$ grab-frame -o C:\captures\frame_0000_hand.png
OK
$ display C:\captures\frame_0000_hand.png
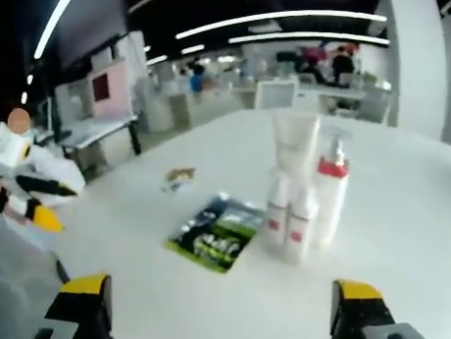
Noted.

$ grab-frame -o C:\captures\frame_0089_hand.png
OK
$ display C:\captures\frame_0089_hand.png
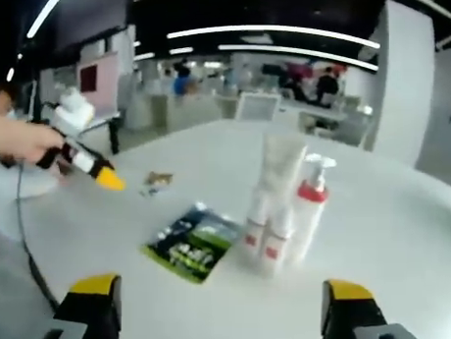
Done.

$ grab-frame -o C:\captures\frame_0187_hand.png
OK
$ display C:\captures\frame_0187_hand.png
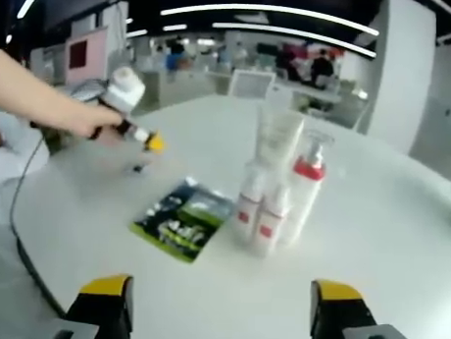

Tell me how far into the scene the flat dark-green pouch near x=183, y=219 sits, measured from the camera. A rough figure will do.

Around 309 millimeters

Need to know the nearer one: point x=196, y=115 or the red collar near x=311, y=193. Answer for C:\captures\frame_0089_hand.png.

The red collar near x=311, y=193

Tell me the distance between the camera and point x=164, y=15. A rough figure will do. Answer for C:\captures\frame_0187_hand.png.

Around 3612 millimeters

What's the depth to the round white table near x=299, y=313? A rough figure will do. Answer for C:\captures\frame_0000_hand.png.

Around 182 millimeters

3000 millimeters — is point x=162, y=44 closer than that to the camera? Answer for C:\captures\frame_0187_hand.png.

Nope

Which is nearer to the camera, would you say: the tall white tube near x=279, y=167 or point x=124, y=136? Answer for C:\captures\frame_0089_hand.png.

The tall white tube near x=279, y=167

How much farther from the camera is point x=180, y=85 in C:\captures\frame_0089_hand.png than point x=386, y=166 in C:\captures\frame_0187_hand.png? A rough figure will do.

2307 millimeters

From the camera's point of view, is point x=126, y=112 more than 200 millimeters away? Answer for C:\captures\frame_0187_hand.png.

Yep

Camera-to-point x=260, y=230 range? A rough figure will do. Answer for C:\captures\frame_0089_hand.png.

Around 250 millimeters

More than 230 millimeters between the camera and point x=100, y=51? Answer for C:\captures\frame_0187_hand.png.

Yep

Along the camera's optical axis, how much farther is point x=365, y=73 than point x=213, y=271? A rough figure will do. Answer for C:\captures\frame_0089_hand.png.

Around 3201 millimeters

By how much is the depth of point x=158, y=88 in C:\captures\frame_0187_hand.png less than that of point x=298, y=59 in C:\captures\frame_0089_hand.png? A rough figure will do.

777 millimeters

